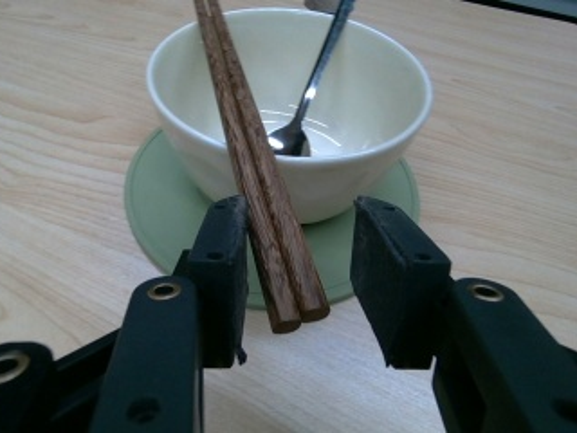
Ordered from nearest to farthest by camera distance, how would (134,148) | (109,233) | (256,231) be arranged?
(256,231) → (109,233) → (134,148)

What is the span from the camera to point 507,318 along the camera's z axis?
0.064 metres

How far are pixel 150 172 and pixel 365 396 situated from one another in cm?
15.3

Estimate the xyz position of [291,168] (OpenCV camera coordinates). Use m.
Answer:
(0.001, -0.015, 0.123)

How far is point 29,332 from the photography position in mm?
154

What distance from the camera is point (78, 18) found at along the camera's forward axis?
0.332m

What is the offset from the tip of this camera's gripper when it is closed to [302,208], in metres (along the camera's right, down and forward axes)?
(0.002, -0.010, 0.042)

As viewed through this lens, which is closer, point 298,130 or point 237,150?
point 237,150

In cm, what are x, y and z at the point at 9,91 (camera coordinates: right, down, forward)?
(-19.1, -8.6, 25.7)

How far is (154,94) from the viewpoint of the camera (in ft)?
0.481

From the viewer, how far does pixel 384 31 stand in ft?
1.177

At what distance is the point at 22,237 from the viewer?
0.599 ft

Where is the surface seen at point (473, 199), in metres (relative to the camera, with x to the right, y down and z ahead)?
(0.104, -0.010, 0.227)

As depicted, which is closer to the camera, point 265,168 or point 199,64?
point 265,168

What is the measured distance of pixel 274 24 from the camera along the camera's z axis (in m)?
0.208

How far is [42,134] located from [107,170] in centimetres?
5.6

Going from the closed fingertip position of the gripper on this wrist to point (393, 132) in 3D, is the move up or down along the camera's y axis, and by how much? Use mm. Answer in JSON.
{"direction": "up", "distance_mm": 46}

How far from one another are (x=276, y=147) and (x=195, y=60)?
59 millimetres

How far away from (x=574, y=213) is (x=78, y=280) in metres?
0.262

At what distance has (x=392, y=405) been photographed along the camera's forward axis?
0.150 m

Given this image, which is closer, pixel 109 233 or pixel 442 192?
pixel 109 233

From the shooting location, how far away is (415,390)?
0.155 metres

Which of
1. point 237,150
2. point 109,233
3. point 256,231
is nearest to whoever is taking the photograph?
point 256,231

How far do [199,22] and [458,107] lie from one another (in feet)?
0.637

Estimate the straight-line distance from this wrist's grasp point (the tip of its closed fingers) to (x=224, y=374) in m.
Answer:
0.073

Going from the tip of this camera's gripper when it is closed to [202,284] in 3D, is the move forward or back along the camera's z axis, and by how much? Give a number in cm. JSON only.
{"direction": "back", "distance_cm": 4.0}

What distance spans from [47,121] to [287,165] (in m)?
0.201
